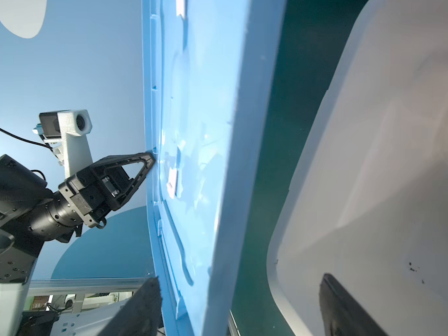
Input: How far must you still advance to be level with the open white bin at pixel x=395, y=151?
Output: 120 millimetres from the fingertips.
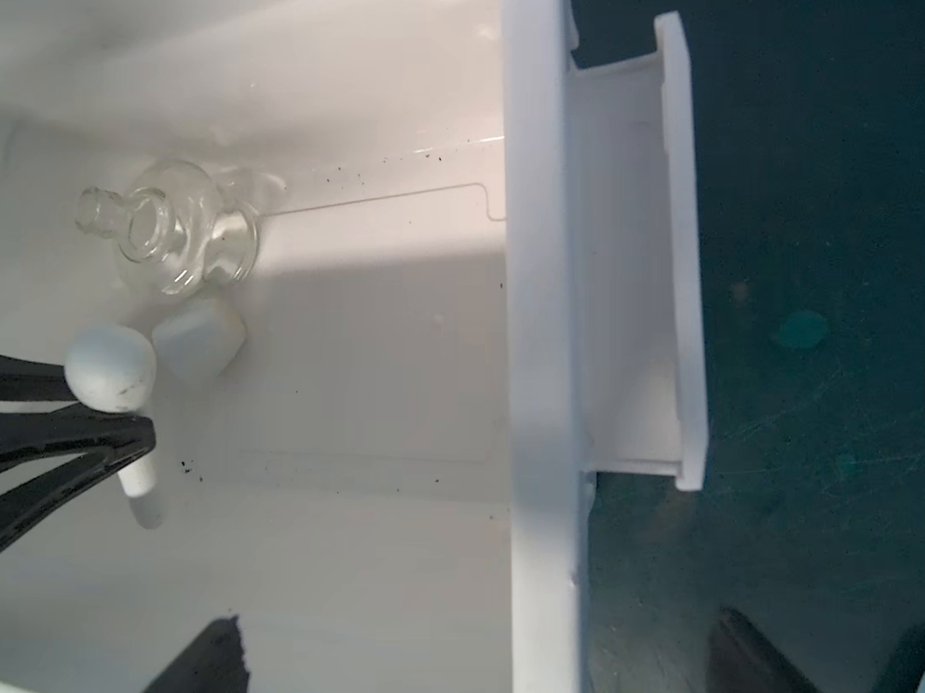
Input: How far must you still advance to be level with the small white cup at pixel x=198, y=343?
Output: 227 millimetres from the fingertips.
